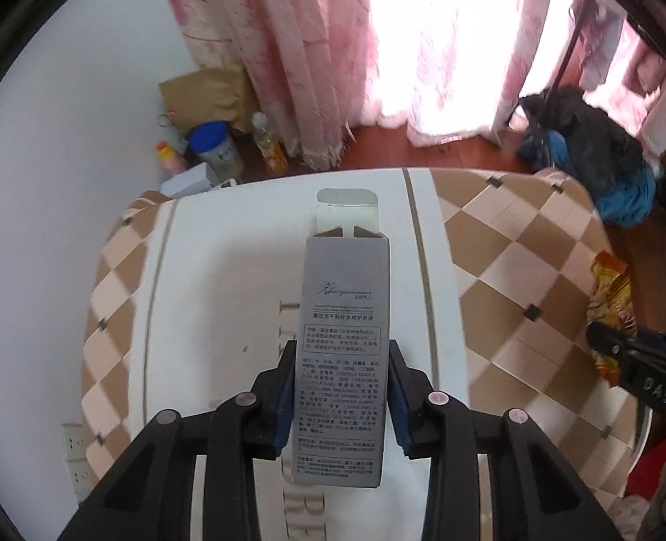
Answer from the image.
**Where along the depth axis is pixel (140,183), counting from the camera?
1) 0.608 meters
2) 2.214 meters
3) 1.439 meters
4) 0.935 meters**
1) 0.608 meters

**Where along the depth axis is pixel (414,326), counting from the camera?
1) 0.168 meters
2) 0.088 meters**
1) 0.168 meters

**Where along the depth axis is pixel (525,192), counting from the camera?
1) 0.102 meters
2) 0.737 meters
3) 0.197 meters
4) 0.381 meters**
3) 0.197 meters

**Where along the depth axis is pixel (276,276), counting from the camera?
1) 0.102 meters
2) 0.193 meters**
2) 0.193 meters

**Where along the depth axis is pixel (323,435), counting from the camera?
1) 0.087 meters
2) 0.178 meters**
1) 0.087 meters

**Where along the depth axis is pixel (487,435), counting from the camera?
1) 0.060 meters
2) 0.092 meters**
1) 0.060 meters

